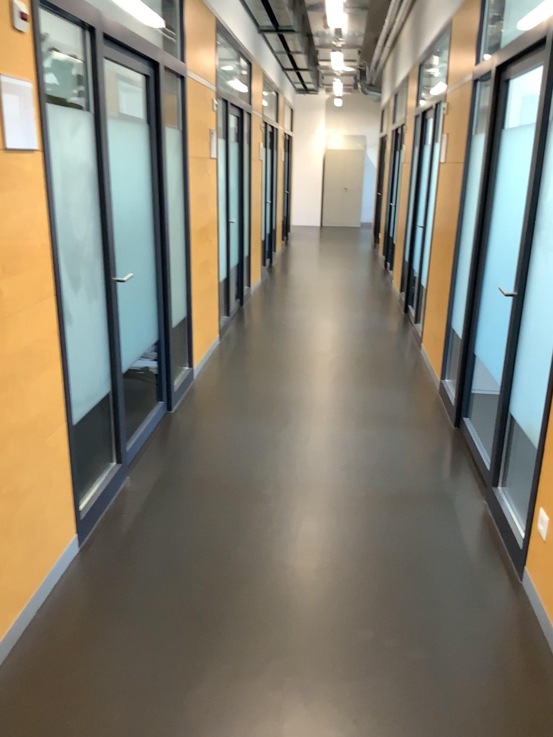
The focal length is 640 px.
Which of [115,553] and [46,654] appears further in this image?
[115,553]

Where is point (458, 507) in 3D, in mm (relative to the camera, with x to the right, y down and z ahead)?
(867, 662, 3045)

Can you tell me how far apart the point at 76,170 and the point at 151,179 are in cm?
119

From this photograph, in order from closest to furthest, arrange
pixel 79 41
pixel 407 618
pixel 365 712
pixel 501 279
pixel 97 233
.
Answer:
1. pixel 365 712
2. pixel 407 618
3. pixel 79 41
4. pixel 97 233
5. pixel 501 279

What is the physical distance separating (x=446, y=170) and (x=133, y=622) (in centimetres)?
349

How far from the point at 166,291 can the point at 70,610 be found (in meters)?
2.13

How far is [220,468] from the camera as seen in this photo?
3375 millimetres

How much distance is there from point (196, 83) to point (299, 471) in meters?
2.93

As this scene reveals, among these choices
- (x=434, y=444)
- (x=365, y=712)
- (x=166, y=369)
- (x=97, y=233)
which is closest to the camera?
(x=365, y=712)

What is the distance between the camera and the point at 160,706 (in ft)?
6.27

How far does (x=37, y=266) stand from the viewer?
215 centimetres

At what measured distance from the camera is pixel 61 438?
2.46m

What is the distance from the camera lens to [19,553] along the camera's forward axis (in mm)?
2127

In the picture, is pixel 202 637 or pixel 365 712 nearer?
pixel 365 712

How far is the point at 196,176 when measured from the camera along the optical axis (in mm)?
4686

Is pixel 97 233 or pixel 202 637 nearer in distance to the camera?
pixel 202 637

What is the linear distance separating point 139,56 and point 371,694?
3.10 meters

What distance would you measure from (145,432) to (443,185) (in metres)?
2.60

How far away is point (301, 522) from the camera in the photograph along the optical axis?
2.90m

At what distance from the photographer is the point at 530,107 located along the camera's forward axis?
2580mm

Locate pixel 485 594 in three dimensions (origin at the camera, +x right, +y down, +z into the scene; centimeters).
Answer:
(79, 86, 243)

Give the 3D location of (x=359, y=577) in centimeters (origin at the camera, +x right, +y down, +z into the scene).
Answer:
(33, 82, 253)

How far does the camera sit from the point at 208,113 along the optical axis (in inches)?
193
